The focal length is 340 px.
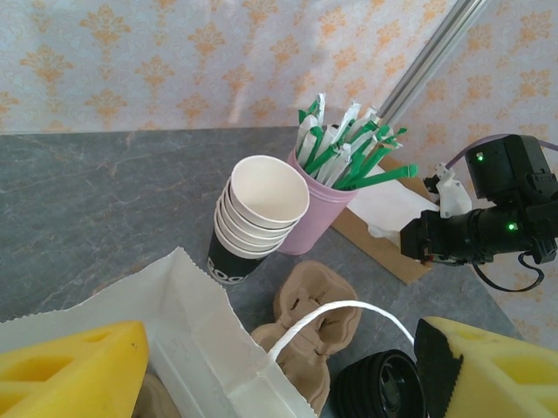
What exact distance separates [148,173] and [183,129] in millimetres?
148

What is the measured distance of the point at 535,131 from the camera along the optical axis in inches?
23.92

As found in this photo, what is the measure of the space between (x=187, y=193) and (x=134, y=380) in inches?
18.29

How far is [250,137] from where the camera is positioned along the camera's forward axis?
67.8cm

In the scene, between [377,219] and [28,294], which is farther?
[377,219]

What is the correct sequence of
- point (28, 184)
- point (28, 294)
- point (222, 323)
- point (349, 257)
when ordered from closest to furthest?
point (222, 323), point (28, 294), point (28, 184), point (349, 257)

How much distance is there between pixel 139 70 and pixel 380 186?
479 millimetres

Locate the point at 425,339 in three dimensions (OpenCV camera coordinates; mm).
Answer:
(38, 33, 86)

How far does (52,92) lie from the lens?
49.0 cm

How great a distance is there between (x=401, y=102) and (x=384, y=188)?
10.10 inches

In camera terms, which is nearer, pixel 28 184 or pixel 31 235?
pixel 31 235

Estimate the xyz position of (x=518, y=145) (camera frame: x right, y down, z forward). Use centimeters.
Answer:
(25.9, -6.8, 36.1)

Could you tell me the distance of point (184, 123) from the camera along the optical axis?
0.63 meters

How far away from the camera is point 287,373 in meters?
0.39

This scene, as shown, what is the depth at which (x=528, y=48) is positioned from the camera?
599 millimetres

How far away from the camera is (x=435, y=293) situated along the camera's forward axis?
0.60 meters

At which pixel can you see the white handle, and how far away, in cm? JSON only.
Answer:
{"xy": [343, 304], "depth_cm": 21.3}

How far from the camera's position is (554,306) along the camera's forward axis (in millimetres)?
618
